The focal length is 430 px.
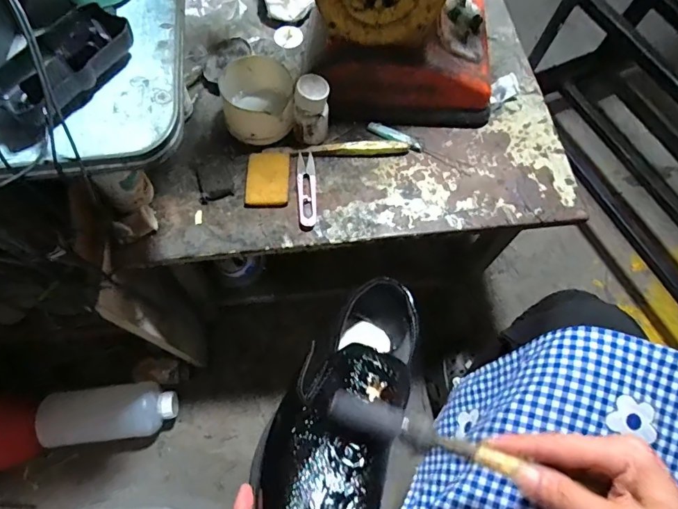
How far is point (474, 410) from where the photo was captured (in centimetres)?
45.4

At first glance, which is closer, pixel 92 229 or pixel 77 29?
pixel 77 29

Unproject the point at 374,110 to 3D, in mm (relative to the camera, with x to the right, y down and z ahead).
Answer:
(43, -185, 554)

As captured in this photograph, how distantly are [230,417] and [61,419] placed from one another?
0.277 metres

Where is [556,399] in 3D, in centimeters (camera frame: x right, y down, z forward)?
(17.0, 11.5, 35.5)

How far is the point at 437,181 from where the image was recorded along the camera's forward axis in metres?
0.527

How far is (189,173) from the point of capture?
0.510m

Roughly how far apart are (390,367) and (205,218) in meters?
0.283

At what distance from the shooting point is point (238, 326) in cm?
79.1

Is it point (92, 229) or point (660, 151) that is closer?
point (92, 229)

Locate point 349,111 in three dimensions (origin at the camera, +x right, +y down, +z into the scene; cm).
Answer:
(1.2, -18.5, 55.4)

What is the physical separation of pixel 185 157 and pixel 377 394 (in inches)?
14.91

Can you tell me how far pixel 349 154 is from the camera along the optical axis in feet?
1.747

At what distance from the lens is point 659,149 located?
97.1 centimetres

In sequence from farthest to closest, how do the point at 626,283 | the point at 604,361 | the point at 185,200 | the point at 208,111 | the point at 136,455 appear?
the point at 626,283 > the point at 136,455 > the point at 208,111 > the point at 185,200 > the point at 604,361

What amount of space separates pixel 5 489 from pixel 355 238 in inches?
29.62

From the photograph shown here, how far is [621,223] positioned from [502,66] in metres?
0.416

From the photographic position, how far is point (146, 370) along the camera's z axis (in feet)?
2.433

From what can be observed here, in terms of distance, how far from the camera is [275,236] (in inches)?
19.10

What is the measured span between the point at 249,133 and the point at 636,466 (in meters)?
0.461

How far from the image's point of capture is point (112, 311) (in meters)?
0.449

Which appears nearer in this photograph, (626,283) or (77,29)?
(77,29)

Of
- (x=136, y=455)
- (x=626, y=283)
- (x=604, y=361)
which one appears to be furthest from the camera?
(x=626, y=283)
